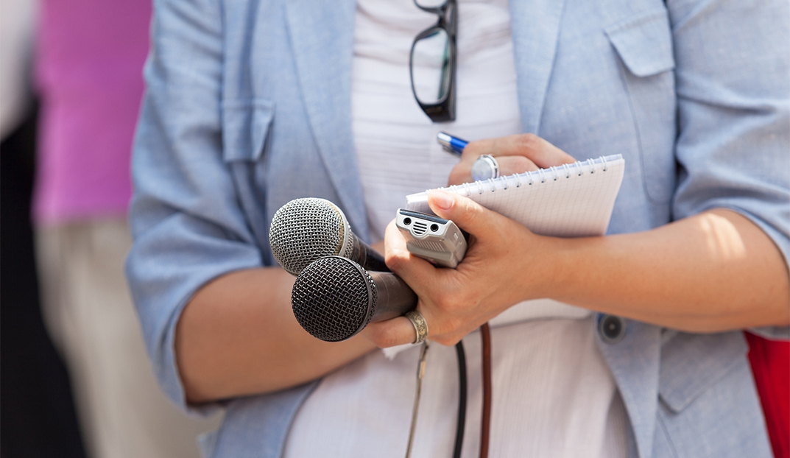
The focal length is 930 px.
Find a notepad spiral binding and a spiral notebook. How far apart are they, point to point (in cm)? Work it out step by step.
Notepad spiral binding: at (534, 176), depth ≈ 58.5 cm
Spiral notebook: at (548, 196), depth ≈ 60.7 cm
Offset across the image ≈ 1.7 cm
Depth offset = 60.7 − 58.5 = 2.2 cm
Distance = √(offset across the image² + depth offset²) = √(1.7² + 2.2²) = 2.8 cm
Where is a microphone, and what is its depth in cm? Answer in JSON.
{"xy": [346, 298], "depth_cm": 50.9}
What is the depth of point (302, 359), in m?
0.779
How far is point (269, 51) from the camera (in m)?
0.839
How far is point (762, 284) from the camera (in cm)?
72.6
